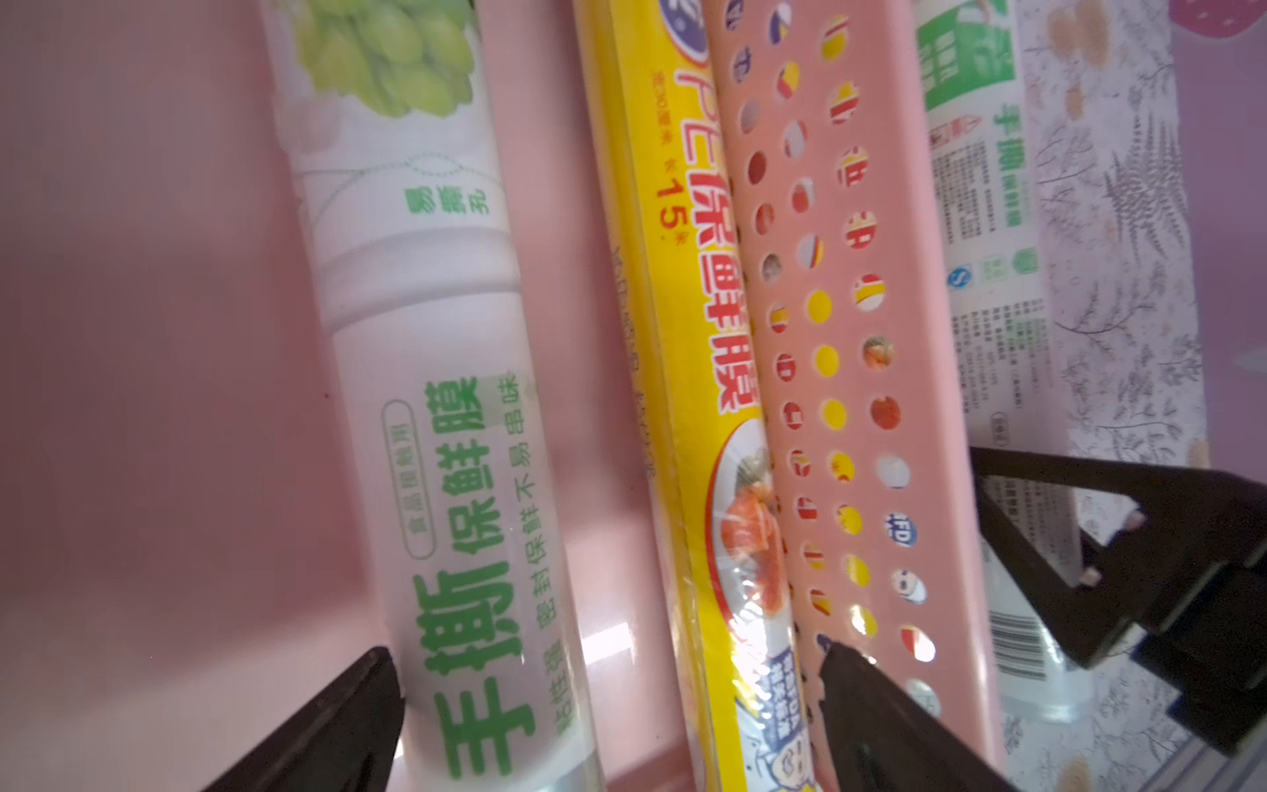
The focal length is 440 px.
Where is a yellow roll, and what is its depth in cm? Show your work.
Pixel: (686, 275)
Edges: (639, 404), (757, 386)
Size in pixels = √((757 - 639)² + (404 - 386)²) = 119 px
Real size ≈ 3.7 cm
Distance = focal length · real size / size in pixels = 440 · 3.7 / 119 = 13.7 cm
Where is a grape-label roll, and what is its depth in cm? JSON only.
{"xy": [425, 342], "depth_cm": 8.5}
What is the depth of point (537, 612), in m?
0.091
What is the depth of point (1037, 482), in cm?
17.5
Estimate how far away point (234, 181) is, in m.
0.118
